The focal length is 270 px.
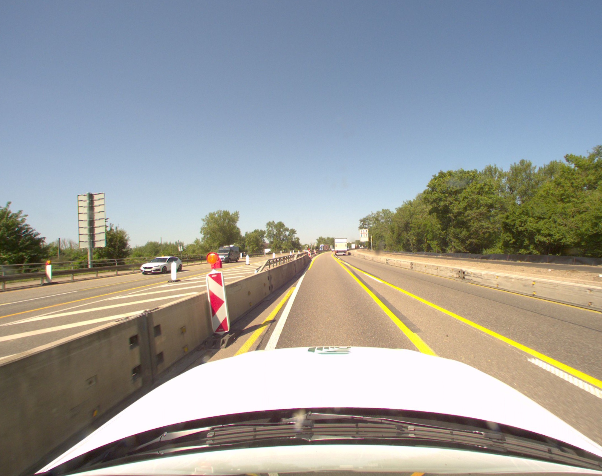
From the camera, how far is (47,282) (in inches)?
790

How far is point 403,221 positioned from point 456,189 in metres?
16.9

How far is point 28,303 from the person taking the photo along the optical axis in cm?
1173

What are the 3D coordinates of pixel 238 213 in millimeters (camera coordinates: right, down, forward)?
(-15104, -5830, 68100)

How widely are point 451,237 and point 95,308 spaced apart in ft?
107

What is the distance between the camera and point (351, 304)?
697 centimetres

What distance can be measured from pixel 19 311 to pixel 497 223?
35106 millimetres

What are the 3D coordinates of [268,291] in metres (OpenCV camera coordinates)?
(-1.00, 1.75, 8.80)

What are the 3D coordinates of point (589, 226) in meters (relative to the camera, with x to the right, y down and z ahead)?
(17.75, -0.71, 14.64)

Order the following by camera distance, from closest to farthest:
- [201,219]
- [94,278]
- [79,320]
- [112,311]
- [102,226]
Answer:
[79,320]
[112,311]
[94,278]
[102,226]
[201,219]

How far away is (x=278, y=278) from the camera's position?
10464mm

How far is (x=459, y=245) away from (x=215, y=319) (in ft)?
105

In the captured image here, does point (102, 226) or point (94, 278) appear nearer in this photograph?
point (94, 278)

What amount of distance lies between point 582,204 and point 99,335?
2568 centimetres

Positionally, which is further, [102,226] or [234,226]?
[234,226]

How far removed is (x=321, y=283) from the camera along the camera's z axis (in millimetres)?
11826

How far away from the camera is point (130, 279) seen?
813 inches

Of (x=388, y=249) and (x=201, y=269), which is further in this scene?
(x=388, y=249)

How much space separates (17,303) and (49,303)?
4.54 ft

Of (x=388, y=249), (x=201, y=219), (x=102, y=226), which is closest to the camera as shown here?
(x=102, y=226)

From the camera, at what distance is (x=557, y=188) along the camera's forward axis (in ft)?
65.0

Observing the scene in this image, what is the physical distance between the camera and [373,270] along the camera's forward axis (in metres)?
17.1

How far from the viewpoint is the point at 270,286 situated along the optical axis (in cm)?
915
